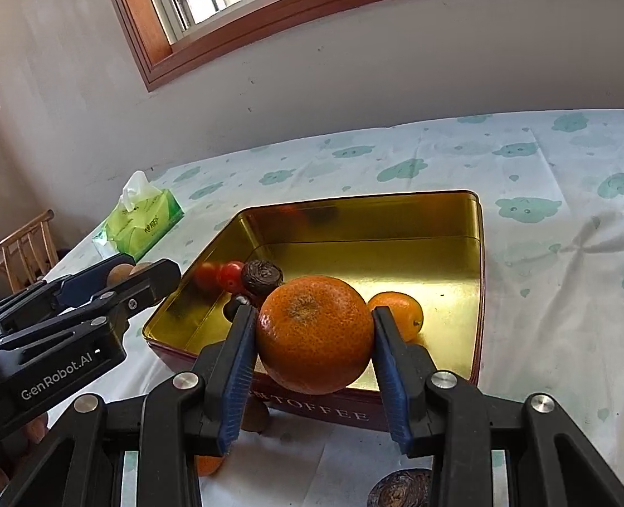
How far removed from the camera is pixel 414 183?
38.1 centimetres

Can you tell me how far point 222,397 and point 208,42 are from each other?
2.774 feet

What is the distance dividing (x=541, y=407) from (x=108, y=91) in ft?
4.301

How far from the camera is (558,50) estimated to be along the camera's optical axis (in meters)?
0.406

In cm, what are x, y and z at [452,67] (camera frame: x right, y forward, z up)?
(26.1, 52.6, 33.9)

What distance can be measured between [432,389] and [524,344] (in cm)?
15.3

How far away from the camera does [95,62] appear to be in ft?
2.890

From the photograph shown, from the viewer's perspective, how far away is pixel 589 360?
15.2 centimetres

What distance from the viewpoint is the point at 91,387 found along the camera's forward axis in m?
0.276

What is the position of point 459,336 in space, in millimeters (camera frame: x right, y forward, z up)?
(98, 210, -56)

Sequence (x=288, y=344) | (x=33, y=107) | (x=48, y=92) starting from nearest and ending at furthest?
(x=288, y=344) → (x=48, y=92) → (x=33, y=107)

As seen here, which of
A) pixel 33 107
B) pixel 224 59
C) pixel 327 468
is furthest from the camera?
pixel 33 107

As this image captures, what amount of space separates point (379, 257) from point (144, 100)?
96.4 cm

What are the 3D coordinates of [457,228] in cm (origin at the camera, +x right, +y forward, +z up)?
(12.4, 27.2, 2.0)

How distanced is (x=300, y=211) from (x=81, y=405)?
0.914 ft

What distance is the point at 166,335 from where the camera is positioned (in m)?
0.265

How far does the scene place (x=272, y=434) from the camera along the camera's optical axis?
19.8 centimetres

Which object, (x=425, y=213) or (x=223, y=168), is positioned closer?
(x=425, y=213)

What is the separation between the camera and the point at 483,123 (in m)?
0.446

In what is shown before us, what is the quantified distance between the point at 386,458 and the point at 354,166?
384 millimetres

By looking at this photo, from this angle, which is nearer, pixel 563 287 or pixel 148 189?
pixel 563 287

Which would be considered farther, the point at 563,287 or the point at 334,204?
the point at 334,204

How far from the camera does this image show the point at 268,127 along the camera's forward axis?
0.792 metres
